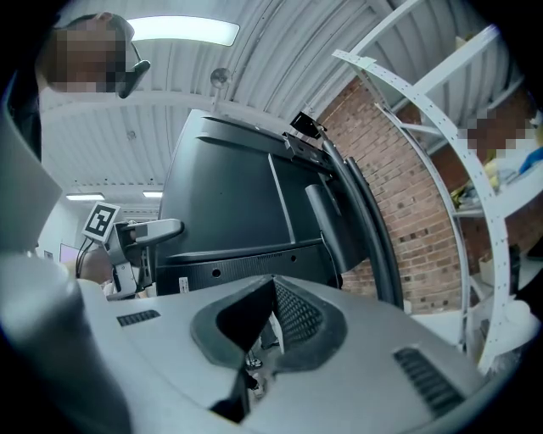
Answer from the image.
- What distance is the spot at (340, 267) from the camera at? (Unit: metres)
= 0.332
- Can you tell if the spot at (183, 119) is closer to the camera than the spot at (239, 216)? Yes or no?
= no
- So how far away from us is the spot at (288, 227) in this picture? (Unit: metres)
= 0.323
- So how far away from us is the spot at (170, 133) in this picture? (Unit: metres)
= 1.362
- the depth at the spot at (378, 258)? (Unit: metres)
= 0.316
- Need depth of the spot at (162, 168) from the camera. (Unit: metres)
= 1.893
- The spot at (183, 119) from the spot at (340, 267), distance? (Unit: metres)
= 2.180
